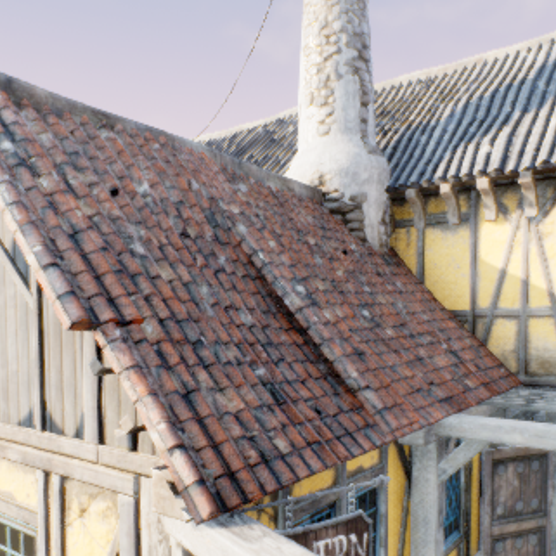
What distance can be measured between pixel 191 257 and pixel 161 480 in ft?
7.52

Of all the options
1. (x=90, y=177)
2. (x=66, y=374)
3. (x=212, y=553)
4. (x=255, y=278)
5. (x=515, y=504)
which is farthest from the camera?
(x=515, y=504)

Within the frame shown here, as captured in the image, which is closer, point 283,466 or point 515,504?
point 283,466

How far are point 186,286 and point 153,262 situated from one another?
0.30m

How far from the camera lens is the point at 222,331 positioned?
399 cm

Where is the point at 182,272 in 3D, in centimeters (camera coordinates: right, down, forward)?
(-74, -2, 423)

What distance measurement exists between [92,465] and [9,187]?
5.92 ft

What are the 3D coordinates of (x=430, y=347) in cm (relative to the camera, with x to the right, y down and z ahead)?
(185, 88, 689)

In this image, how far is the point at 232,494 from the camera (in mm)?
2768

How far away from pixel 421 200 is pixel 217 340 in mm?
5798

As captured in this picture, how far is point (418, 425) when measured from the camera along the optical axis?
4.83m

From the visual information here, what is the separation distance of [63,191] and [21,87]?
1282 mm

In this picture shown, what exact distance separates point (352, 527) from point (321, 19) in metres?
7.76

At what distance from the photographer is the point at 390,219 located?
29.9 feet

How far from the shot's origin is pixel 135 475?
316 centimetres

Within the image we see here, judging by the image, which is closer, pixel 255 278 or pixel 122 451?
pixel 122 451

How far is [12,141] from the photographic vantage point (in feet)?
13.0

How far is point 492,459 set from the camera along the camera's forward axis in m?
7.16

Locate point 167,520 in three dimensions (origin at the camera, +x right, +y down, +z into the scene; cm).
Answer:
(-63, 138, 296)

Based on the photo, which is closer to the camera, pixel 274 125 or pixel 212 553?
pixel 212 553

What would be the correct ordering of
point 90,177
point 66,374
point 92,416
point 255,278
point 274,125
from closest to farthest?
point 92,416 < point 66,374 < point 90,177 < point 255,278 < point 274,125

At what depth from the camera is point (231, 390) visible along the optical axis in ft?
11.4

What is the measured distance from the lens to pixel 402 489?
18.5 feet
